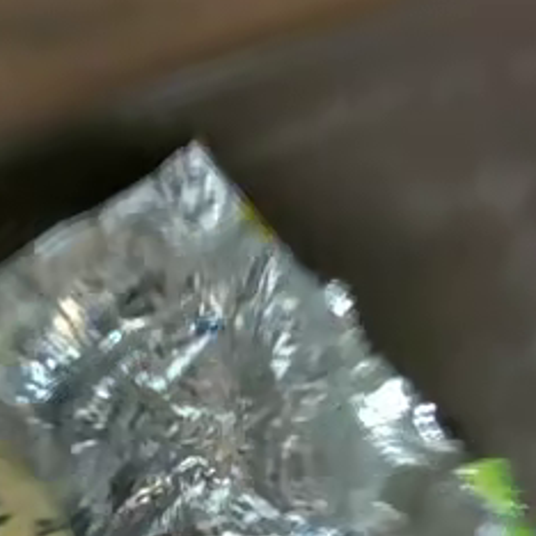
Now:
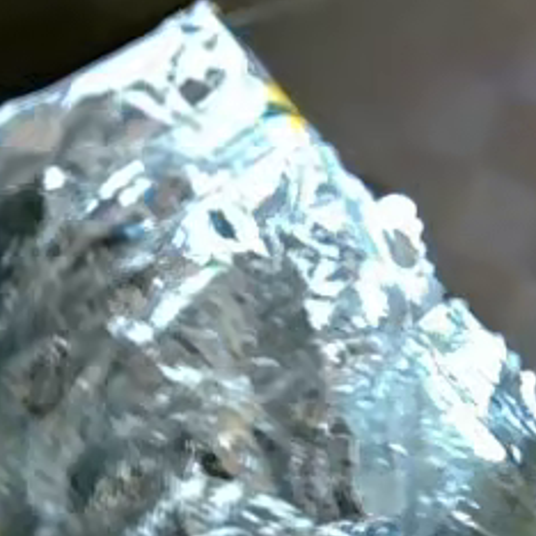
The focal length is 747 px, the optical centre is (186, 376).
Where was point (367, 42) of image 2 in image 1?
[359, 155]
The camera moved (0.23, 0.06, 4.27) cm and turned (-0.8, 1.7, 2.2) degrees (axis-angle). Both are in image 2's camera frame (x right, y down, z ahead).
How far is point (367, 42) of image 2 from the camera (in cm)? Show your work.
Match in image 1: (359, 155)
Lens distortion: small
Without the rotation = (359, 155) rotated by (0.8, -1.7, -2.2) degrees = (328, 139)
Shift in y = 139 - 42 = 97 px
Pixels from centre = 139 - 376 = -237 px
Depth = (focal length * move down - pixels from centre * move ahead) / shift = (747 * 0.06 - (-237) * 4.27) / 97 = (44.82 - (-1011.99)) / 97 = 1056.81 / 97 = 10.9 cm
